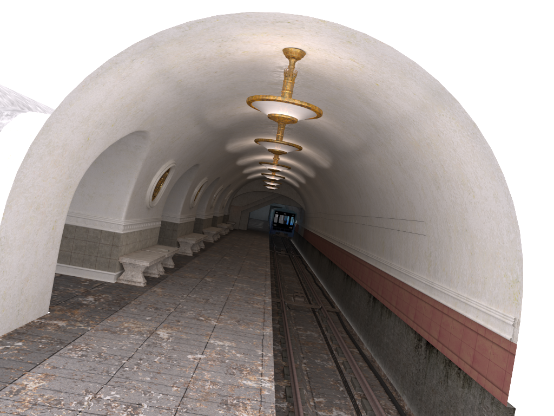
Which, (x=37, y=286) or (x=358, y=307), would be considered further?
(x=358, y=307)

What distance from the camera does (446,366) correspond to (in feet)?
23.0

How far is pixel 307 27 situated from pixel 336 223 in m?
14.0

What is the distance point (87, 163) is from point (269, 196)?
95.3 feet

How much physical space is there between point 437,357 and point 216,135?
7.21 meters

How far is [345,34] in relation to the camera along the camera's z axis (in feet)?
17.3

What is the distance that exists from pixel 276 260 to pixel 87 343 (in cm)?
2077

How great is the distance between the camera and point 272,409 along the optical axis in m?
4.73

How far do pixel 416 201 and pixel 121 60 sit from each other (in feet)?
17.7

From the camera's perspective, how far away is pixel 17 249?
5.47 meters

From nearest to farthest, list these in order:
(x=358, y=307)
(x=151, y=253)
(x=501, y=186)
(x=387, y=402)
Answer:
(x=501, y=186) → (x=387, y=402) → (x=151, y=253) → (x=358, y=307)

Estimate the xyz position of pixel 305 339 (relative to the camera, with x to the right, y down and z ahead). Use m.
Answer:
(0.72, 3.30, 12.00)

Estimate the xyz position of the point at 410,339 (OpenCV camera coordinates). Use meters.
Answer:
(2.43, 2.40, 8.74)

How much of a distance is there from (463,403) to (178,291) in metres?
5.59

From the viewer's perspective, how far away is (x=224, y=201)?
28.5 m

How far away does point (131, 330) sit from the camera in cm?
648

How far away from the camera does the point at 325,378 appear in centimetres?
939

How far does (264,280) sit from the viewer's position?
42.6 feet

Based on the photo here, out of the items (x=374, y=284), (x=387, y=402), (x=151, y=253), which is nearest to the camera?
(x=387, y=402)

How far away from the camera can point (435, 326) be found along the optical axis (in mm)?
7401

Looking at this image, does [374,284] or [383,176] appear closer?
[383,176]

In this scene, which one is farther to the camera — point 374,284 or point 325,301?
point 325,301

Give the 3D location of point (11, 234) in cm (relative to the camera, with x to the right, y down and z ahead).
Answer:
(-292, 29, 527)
